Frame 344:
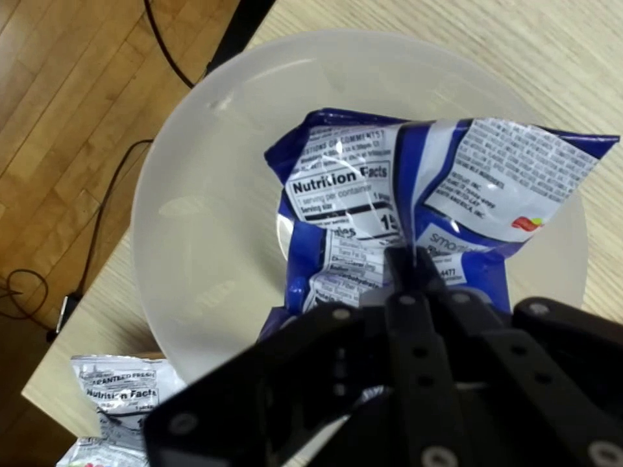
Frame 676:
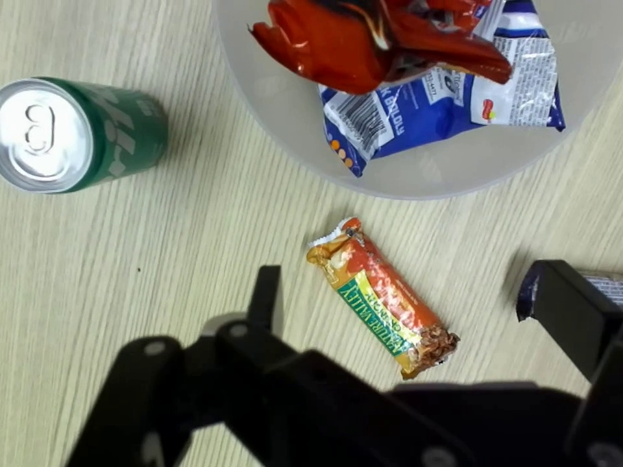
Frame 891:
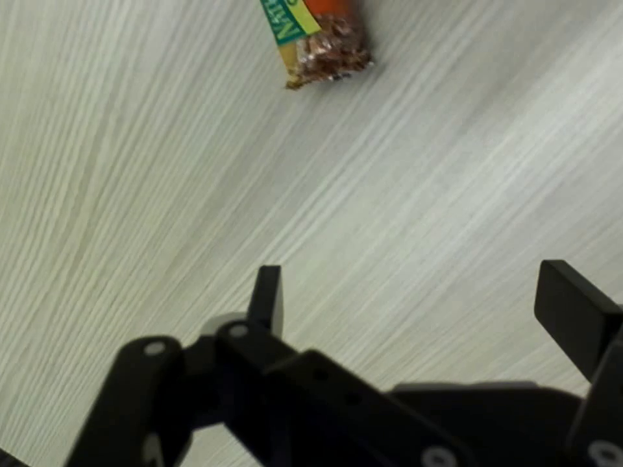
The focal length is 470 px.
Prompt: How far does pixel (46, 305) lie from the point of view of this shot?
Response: 42.0 centimetres

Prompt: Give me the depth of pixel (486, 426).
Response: 8.4 centimetres

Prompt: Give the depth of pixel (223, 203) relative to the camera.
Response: 32.4 centimetres

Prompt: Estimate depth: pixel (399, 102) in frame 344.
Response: 22.5 centimetres

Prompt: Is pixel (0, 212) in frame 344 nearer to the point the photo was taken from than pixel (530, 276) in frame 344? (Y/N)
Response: N

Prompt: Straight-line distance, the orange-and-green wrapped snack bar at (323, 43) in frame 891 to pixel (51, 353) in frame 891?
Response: 39.0 centimetres

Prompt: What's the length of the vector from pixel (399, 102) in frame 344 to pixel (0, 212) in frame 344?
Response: 126.8 centimetres

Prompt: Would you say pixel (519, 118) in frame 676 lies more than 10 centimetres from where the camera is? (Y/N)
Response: Y

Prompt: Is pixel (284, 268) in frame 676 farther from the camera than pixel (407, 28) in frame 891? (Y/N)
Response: Y

